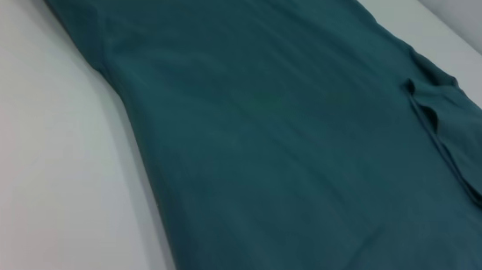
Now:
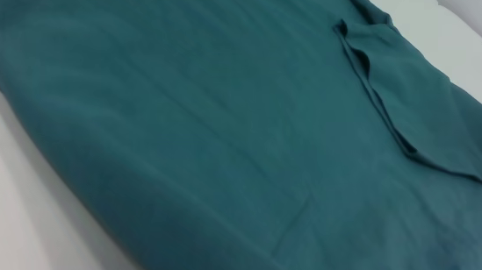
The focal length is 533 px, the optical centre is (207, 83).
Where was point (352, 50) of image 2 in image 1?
[420, 107]
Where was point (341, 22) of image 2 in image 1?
[409, 81]
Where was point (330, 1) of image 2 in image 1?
[396, 63]
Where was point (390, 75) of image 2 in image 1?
[457, 132]
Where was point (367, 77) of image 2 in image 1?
[435, 132]
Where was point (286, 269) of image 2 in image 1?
out of view
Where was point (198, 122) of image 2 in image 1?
[283, 146]
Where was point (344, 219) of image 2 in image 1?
[417, 247]
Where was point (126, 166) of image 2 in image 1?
[226, 171]
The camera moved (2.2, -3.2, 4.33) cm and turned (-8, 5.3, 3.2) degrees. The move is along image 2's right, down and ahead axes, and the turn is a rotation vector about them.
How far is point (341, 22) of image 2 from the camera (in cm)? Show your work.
Match in image 1: (409, 81)
Lens distortion: small
Corrected for the turn = (409, 81) rotated by (8, -5.3, -3.2) degrees = (354, -3)
Disparity in y = -3 − 22 = -25 px
Pixels from centre = -3 − 83 = -86 px
Depth = (focal length × move down − pixels from centre × move ahead) / disparity = (533 × (-3.2) − (-86) × 4.33) / (-25) = (-1705.6 − (-372.38)) / (-25) = -1333.22 / (-25) = 53.3 cm
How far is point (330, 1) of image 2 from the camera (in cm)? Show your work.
Match in image 1: (396, 63)
Lens distortion: small
Corrected for the turn = (396, 63) rotated by (8, -5.3, -3.2) degrees = (341, -20)
Disparity in y = -20 − 1 = -21 px
Pixels from centre = -20 − 83 = -103 px
Depth = (focal length × move down − pixels from centre × move ahead) / disparity = (533 × (-3.2) − (-103) × 4.33) / (-21) = (-1705.6 − (-445.99)) / (-21) = -1259.61 / (-21) = 60.0 cm
